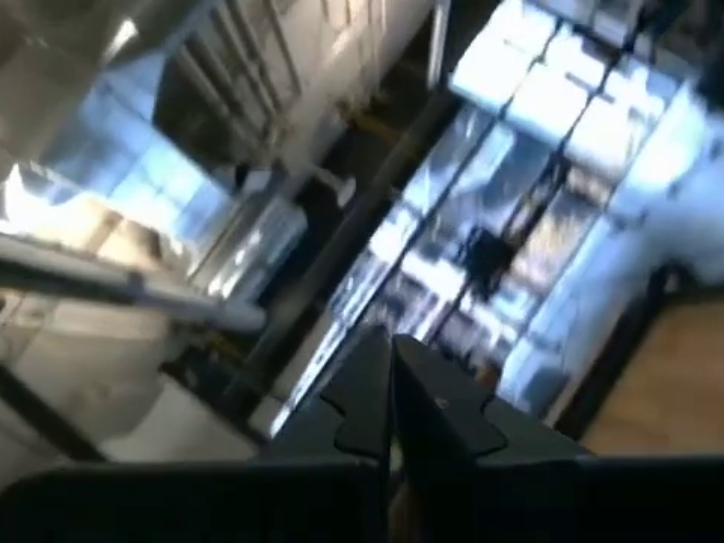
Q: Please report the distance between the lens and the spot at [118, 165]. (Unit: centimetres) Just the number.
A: 244.5
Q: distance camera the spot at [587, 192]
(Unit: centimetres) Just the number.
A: 432.8
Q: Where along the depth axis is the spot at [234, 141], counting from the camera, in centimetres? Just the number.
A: 383.3
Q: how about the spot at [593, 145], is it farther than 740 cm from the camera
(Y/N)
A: N
